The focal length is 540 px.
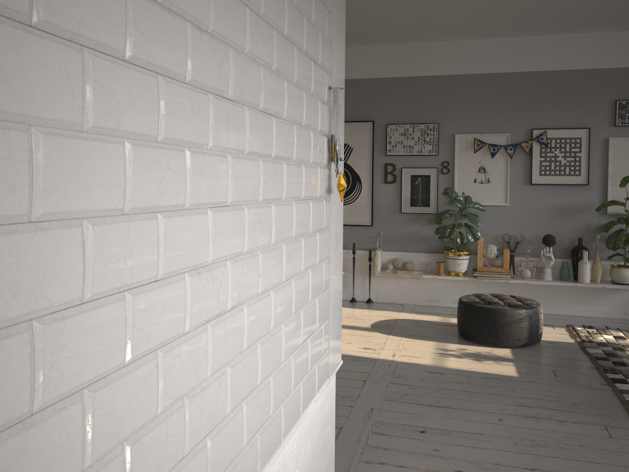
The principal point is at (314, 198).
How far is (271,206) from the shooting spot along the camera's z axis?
150cm

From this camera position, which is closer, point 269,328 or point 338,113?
point 269,328

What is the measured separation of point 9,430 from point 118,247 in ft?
0.91

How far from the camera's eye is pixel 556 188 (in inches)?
231

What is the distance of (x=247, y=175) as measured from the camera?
131 centimetres

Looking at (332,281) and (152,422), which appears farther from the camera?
(332,281)

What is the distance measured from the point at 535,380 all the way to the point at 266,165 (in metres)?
3.24

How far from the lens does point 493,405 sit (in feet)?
11.1

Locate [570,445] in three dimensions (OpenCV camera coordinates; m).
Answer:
(1.36, 1.31, 2.88)

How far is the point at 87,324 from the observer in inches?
30.0

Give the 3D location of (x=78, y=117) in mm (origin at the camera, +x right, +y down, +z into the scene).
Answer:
(-321, -110, 740)

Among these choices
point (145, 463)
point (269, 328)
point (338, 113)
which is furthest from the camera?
point (338, 113)

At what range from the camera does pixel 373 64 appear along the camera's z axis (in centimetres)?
636

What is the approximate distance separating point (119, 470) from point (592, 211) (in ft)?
19.4

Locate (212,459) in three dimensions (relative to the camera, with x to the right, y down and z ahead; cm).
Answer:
(-22, 55, 116)

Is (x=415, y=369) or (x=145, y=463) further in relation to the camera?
(x=415, y=369)

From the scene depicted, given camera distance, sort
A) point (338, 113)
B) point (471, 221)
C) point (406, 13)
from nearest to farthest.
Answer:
point (338, 113) < point (406, 13) < point (471, 221)

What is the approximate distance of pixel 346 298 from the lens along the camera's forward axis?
6483mm

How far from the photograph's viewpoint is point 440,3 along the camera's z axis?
4.86 meters

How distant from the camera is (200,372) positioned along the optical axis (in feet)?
3.60

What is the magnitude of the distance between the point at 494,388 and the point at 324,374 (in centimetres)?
210

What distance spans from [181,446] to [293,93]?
3.35 feet

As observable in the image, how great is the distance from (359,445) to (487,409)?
37.7 inches
